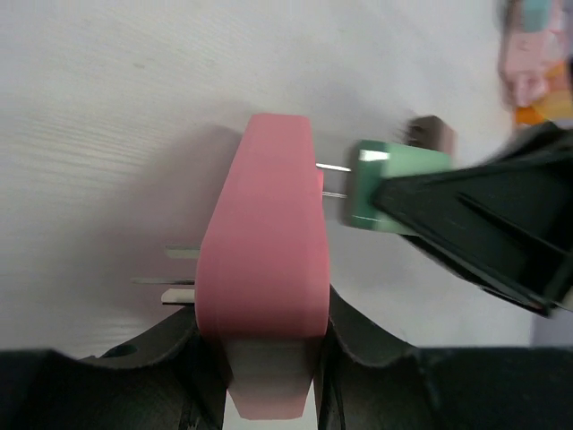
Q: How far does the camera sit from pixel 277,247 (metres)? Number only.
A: 0.081
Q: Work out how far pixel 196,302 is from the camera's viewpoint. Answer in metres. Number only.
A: 0.078
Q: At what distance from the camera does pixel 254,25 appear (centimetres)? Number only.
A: 20.8
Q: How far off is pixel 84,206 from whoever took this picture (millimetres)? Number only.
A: 155
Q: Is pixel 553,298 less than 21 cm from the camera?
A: yes
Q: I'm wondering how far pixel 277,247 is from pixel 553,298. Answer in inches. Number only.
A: 5.2
